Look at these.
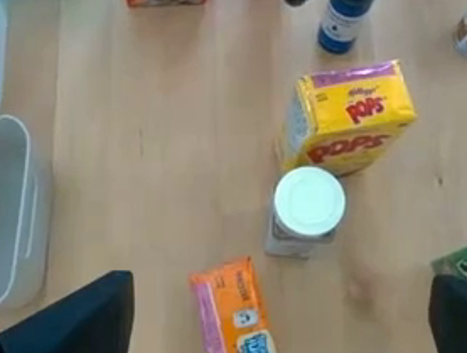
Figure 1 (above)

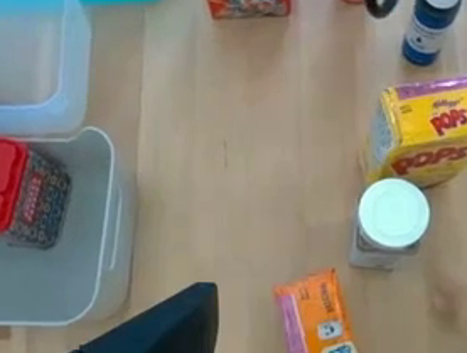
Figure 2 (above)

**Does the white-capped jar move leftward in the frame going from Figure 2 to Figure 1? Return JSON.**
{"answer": "yes"}

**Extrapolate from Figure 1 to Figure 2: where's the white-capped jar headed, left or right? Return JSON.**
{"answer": "right"}

